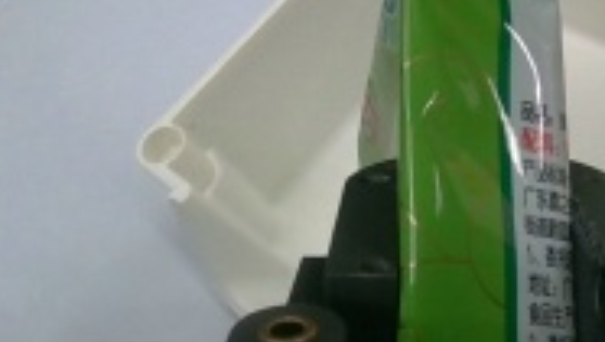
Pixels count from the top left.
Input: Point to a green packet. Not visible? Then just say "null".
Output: (463,213)
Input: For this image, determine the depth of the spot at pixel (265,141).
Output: 31.0 centimetres
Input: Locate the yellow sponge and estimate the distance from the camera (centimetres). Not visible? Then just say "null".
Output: null
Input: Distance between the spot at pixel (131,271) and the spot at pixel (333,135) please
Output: 11.4 centimetres
